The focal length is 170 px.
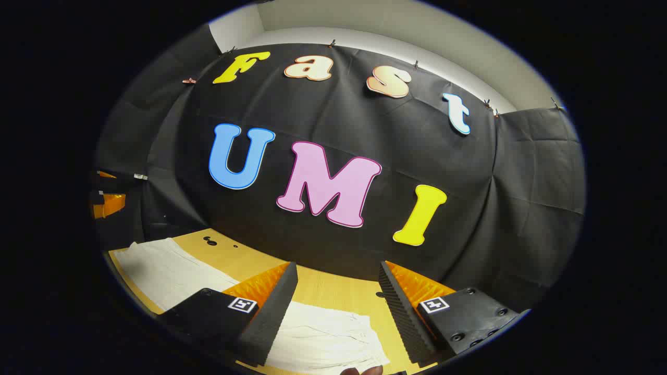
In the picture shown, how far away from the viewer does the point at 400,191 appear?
0.64 meters

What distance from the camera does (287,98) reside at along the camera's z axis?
0.59 meters

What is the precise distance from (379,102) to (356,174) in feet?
1.19

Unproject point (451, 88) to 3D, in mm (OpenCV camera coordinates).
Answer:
(645, -648, 570)

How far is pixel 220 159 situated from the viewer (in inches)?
24.36

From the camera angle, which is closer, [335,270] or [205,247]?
[205,247]

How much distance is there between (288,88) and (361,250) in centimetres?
87.7

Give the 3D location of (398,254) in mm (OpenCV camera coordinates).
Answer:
(296, 334, 686)

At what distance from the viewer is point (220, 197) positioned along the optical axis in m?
0.66

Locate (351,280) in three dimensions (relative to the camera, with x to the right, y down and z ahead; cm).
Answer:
(8.6, 50.4, 71.7)

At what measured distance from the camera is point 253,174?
2.079ft

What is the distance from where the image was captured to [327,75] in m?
0.57

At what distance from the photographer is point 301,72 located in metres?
0.57

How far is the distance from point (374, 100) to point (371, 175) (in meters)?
0.37

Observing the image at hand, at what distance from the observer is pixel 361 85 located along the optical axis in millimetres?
583

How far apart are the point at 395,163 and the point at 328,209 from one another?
33.9 cm

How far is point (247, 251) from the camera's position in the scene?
2.251 feet

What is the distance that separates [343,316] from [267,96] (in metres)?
1.02

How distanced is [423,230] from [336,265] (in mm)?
439
